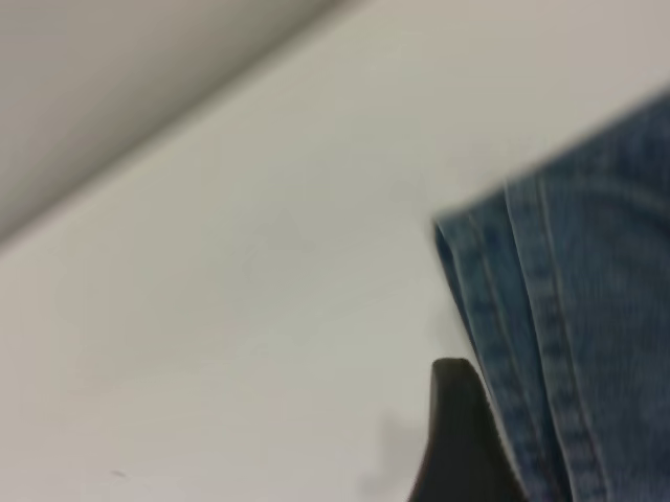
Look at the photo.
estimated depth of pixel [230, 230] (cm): 36.4
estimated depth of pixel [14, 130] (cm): 41.8
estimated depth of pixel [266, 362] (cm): 34.6
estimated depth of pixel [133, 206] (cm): 38.6
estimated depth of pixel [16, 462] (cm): 36.7
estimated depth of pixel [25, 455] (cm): 36.7
